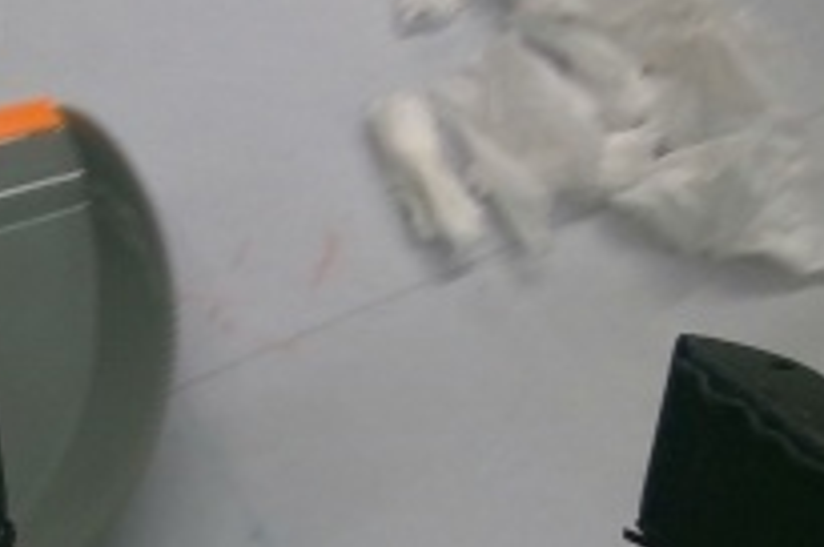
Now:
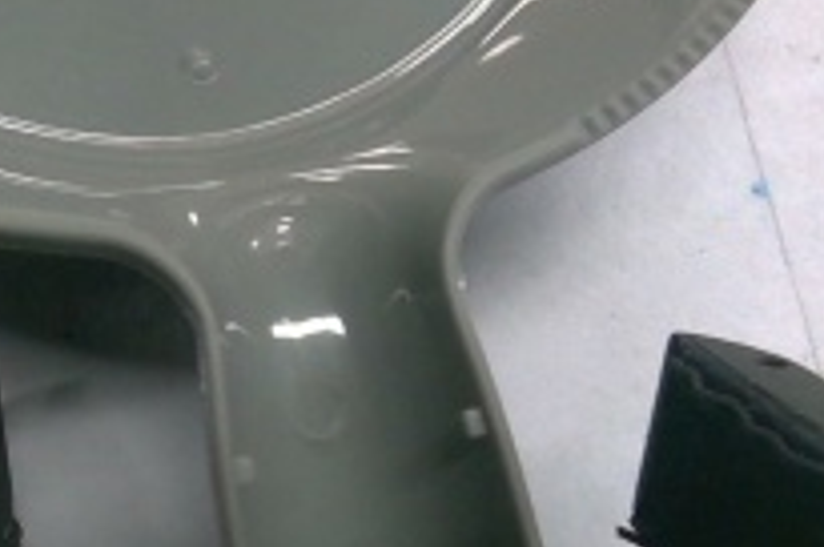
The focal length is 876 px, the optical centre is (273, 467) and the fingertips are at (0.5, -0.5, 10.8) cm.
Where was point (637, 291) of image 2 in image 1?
out of view
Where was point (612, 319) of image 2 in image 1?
out of view
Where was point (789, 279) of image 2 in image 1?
out of view
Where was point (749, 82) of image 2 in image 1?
[234, 472]
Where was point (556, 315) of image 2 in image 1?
out of view
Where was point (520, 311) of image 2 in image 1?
out of view
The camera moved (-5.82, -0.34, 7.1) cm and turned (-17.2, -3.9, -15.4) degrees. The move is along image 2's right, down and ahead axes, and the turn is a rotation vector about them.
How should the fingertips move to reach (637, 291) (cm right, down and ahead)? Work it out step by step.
Same point in image 1: out of view, so can't triangulate
Depth by eye ~ 12.3 cm
Right of the camera = (x - centre x) * depth / focal length = (637 - 273) * 12.3 / 876 = 5.1 cm
Down from the camera = (y - centre y) * depth / focal length = (291 - 467) * 12.3 / 876 = -2.5 cm
From the fingertips = (right, down, depth) - fingertips = (5.1, -2.5, 12.3) - (0.5, -0.5, 10.8) = (4.6, -2.0, 1.5) cm
If I closed now, would that point be between the fingertips? no
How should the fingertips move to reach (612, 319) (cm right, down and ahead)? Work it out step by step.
Same point in image 1: out of view, so can't triangulate
Depth by eye ~ 12.2 cm
Right of the camera = (x - centre x) * depth / focal length = (612 - 273) * 12.2 / 876 = 4.7 cm
Down from the camera = (y - centre y) * depth / focal length = (319 - 467) * 12.2 / 876 = -2.1 cm
From the fingertips = (right, down, depth) - fingertips = (4.7, -2.1, 12.2) - (0.5, -0.5, 10.8) = (4.2, -1.6, 1.4) cm
If I closed now, would that point be between the fingertips? no
